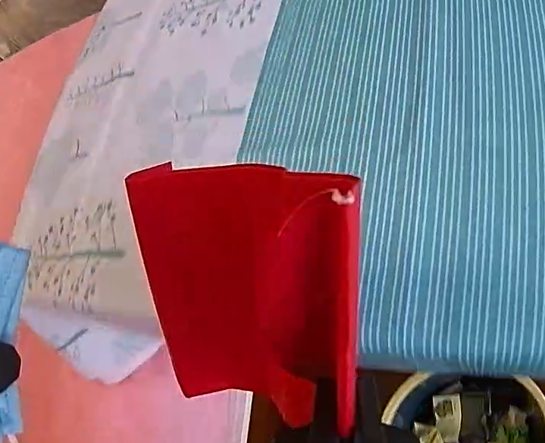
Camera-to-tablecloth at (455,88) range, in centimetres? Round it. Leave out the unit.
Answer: 24
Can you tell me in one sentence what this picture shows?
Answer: A folded red piece of material is held up in front of a blue-and-white striped cloth, a pale cloth printed with plant-like designs, and a pink surface, with part of a round container of assorted items at the bottom right.
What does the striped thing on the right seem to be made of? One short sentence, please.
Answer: It seems to be made of woven fabric.
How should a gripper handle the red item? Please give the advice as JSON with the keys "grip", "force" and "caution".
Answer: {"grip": "pinch it across its folded layers", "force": "light", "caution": "it looks thin and flexible, so avoid crumpling it or snagging the loose thread-like strand near its top right"}
